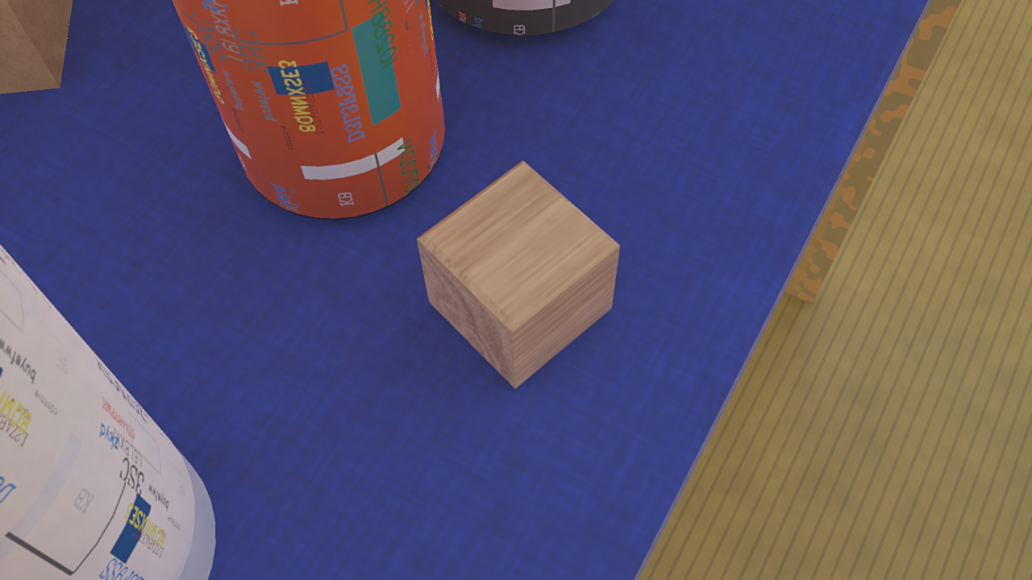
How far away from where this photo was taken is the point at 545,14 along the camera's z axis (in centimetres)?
26.7

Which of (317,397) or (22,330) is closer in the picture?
(22,330)

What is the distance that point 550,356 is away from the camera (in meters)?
0.228

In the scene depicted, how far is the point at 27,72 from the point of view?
0.881 ft

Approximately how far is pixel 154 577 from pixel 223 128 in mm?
128

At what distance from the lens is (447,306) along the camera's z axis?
228 millimetres

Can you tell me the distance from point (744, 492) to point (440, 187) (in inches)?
34.95

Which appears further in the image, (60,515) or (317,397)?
(317,397)

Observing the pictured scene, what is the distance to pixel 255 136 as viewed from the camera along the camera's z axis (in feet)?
0.731

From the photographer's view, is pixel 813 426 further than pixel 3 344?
Yes

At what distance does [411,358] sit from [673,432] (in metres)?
0.062

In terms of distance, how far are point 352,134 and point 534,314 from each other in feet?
0.190

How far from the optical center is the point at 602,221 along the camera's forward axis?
250 mm

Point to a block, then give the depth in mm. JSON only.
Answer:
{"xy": [519, 271], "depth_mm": 207}

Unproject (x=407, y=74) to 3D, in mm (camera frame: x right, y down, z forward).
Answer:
(-24, -47, 218)

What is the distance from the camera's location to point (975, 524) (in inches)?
41.19

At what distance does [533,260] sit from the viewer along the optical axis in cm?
20.8

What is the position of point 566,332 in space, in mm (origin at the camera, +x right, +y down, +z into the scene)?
(11, 9, 225)
